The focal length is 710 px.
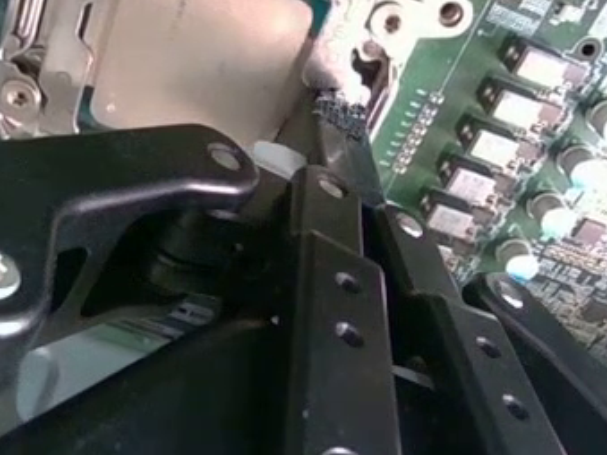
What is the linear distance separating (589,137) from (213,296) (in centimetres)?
10.3

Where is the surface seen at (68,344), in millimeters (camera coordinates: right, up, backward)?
(-66, -33, -199)

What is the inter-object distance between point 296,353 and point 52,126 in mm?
104

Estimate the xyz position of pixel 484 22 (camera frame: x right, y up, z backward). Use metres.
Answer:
(0.039, 0.044, -0.152)

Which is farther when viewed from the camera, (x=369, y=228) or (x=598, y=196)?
(x=598, y=196)

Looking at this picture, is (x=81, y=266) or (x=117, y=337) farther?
(x=117, y=337)

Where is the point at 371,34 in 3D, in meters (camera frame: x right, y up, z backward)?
(0.014, 0.041, -0.148)

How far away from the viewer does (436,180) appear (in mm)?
173

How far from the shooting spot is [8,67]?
15.1 cm

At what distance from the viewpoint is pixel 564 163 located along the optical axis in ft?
0.546

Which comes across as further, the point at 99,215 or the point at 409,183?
the point at 409,183

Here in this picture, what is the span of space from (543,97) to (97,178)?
10.8cm

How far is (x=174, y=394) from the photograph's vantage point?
74mm

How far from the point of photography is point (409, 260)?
0.115 metres

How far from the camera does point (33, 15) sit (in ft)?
0.473

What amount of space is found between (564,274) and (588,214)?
1.9 centimetres

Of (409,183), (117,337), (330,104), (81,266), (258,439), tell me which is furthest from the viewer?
(117,337)

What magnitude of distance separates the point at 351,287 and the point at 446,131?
0.081 meters

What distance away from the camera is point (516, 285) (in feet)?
0.418

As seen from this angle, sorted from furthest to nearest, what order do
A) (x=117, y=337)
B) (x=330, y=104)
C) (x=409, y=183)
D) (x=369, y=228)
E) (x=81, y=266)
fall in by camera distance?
(x=117, y=337) > (x=409, y=183) > (x=330, y=104) > (x=369, y=228) > (x=81, y=266)

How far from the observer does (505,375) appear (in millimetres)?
93

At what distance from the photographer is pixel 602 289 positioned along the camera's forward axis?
0.192 metres
